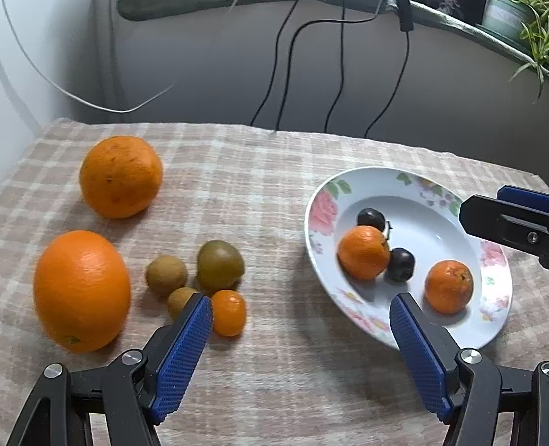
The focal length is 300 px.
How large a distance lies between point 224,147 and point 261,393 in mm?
241

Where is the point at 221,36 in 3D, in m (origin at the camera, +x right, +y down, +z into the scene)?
(-0.087, -0.279, 0.379)

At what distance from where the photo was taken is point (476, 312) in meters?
0.174

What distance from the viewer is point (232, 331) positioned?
165mm

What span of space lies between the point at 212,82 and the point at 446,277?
430 millimetres

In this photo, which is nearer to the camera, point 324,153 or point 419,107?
point 324,153

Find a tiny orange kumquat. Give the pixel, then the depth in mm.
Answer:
(228, 312), 165 mm

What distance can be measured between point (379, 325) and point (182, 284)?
125 mm

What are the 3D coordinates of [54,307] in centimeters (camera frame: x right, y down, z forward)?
(-11.4, 4.3, 11.7)

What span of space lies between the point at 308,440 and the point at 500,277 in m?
0.190

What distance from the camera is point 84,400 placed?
0.060 metres

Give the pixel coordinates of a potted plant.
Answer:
(525, 15)

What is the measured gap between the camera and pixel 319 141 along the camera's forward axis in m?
0.339

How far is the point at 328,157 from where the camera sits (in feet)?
1.044

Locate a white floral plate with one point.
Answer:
(496,285)

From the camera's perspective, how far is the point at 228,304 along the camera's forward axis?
16.8cm

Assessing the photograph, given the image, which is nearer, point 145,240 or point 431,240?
point 145,240

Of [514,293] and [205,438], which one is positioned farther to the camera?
[514,293]

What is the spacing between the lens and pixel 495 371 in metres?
0.057

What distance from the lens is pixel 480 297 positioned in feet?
0.603
